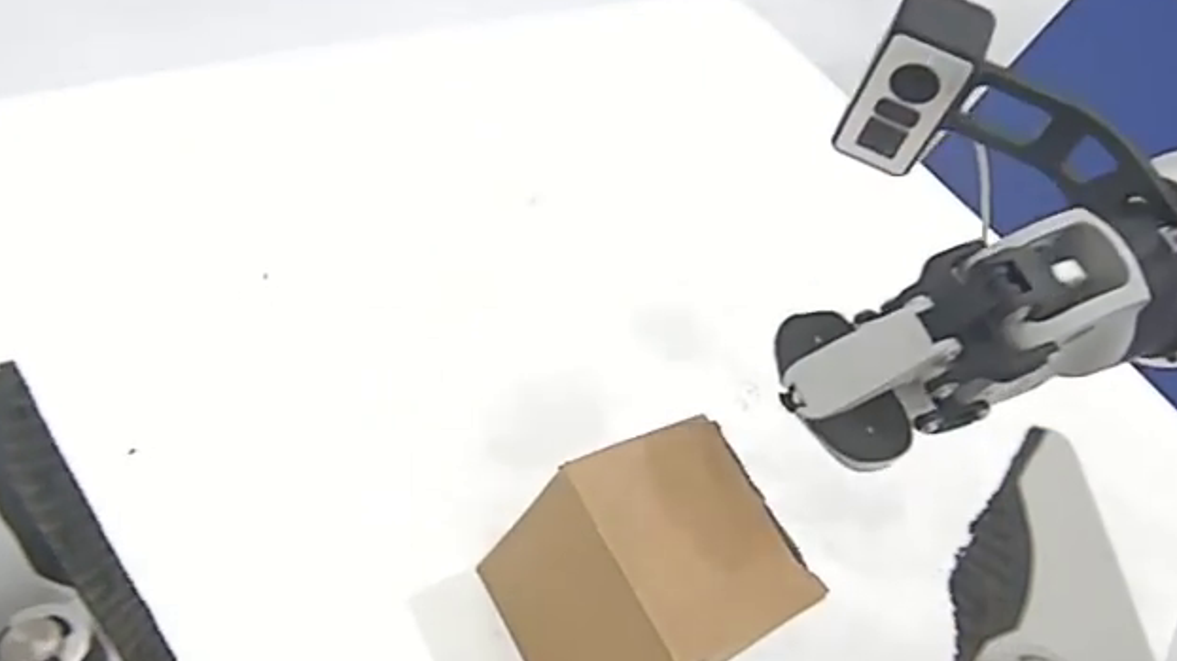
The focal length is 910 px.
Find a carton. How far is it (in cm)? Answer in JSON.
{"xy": [657, 605], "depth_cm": 30.0}
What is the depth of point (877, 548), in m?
0.483
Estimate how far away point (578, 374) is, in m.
0.462
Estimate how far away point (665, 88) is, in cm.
67.7
